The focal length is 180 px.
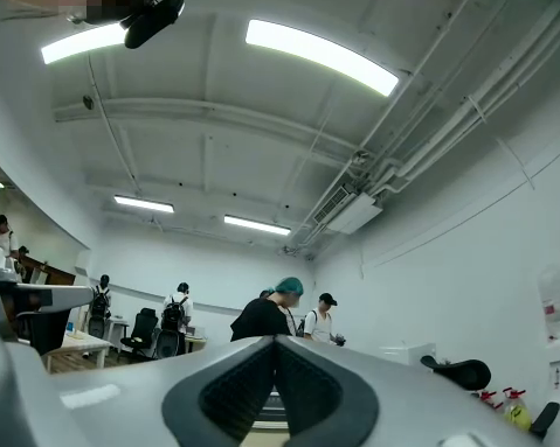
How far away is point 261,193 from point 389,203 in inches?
91.57

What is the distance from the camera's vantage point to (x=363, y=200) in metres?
2.47

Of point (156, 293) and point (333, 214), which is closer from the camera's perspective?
point (333, 214)

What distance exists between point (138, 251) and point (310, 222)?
420.7 centimetres

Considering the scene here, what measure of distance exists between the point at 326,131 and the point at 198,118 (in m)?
1.78

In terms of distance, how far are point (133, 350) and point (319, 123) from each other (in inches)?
202.36

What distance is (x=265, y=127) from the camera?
2358 millimetres

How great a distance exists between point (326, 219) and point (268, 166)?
1.35m

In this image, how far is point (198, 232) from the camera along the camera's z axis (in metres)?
4.13

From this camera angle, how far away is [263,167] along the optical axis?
2.93 meters

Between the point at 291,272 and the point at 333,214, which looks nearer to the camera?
the point at 333,214

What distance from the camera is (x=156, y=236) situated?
388.2 centimetres

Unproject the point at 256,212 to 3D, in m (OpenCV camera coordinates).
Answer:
(-0.512, -0.236, 3.842)

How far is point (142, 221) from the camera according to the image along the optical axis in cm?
364.6

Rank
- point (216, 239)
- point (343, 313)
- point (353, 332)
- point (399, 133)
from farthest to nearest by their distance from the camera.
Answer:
point (216, 239)
point (343, 313)
point (353, 332)
point (399, 133)

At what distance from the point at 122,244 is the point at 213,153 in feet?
11.15

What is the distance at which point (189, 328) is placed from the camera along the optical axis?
292.0 cm

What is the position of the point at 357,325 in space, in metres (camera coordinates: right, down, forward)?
(1.390, 1.759, 2.649)

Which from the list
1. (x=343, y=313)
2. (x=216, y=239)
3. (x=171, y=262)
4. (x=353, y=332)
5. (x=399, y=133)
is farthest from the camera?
(x=216, y=239)

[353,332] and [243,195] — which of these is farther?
[243,195]

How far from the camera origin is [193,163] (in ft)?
9.36

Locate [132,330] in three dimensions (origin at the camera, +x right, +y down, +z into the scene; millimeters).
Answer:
(-3130, 2180, 2582)

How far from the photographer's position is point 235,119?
7.406 feet
